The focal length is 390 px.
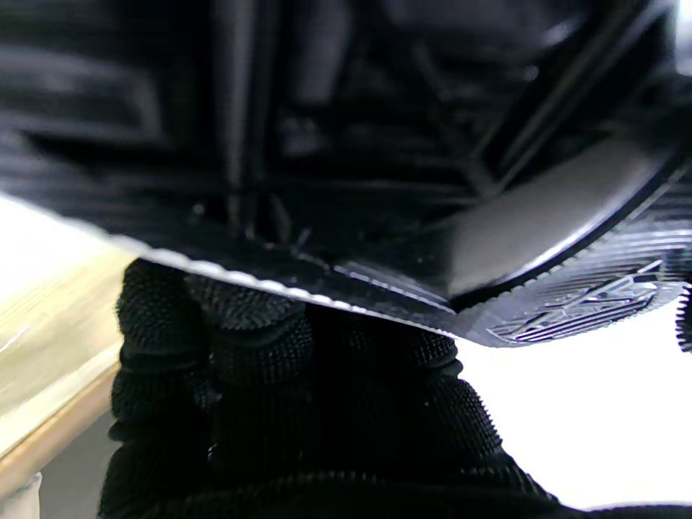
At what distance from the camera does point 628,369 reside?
18.79 inches

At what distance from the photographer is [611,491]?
18.02 inches

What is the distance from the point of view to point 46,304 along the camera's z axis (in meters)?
0.207

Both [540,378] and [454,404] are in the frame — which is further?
[540,378]

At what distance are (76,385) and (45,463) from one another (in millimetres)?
136

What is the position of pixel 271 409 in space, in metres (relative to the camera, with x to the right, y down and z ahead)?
(-0.016, 0.032, 0.083)

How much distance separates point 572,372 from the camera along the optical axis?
18.92 inches

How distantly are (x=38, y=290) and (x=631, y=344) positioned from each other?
58.1 cm

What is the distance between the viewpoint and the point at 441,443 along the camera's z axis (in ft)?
0.296

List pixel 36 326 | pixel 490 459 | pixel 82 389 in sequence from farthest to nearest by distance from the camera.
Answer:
pixel 82 389
pixel 36 326
pixel 490 459

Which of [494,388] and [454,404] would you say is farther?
[494,388]

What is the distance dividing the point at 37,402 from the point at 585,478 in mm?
586

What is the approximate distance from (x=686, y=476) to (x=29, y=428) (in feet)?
2.388

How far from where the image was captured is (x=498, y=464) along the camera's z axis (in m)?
0.088

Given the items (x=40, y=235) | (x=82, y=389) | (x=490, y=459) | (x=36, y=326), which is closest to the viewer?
(x=490, y=459)

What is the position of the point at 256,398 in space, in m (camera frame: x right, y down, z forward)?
(-0.019, 0.030, 0.084)

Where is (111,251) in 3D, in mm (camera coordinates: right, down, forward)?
(-128, -5, 211)

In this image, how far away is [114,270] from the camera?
23.2 cm

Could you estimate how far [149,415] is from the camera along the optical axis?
0.315 feet

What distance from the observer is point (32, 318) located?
0.207 meters

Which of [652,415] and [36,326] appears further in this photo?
[652,415]

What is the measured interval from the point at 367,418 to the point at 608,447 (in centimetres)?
51.7

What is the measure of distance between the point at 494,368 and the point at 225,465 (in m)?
0.467
